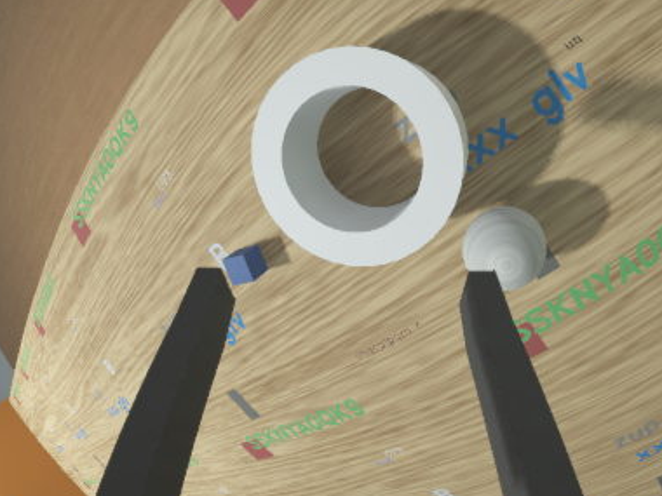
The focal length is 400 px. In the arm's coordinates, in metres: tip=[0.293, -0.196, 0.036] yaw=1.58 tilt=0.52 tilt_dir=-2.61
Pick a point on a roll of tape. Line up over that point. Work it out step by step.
Roll of tape: at (305, 180)
Where the gripper would land: (389, 227)
Error right in the image ≈ -0.056 m
Error up in the image ≈ 0.017 m
Image right, in the arm's axes = (cos(yaw), sin(yaw)) = (cos(1.58), sin(1.58)) = (-0.009, 1.000)
Image up, in the arm's axes = (-sin(yaw), cos(yaw)) = (-1.000, -0.009)
Move = error right * image right + error up * image up = -0.056 * (-0.009, 1.000) + 0.017 * (-1.000, -0.009) = (-0.016, -0.056) m
Target = tip + move = (0.293, -0.196) + (-0.016, -0.056) = (0.277, -0.252) m
Length of the move = sqrt((-0.016)^2 + (-0.056)^2) = 0.058 m
Already lined up (within 0.02 m)? 0.058 >= 0.02, so no
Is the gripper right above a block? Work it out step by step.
Block: at (244, 265)
Where the gripper would land: (389, 227)
Error right in the image ≈ -0.110 m
Error up in the image ≈ -0.049 m
Image right, in the arm's axes = (cos(yaw), sin(yaw)) = (cos(1.58), sin(1.58)) = (-0.009, 1.000)
Image up, in the arm's axes = (-sin(yaw), cos(yaw)) = (-1.000, -0.009)
Move = error right * image right + error up * image up = -0.110 * (-0.009, 1.000) + (-0.049) * (-1.000, -0.009) = (0.050, -0.110) m
Target = tip + move = (0.293, -0.196) + (0.050, -0.110) = (0.343, -0.306) m
Length of the move = sqrt(0.050^2 + (-0.110)^2) = 0.121 m
Lined up (within 0.02 m)? 0.121 >= 0.02, so no
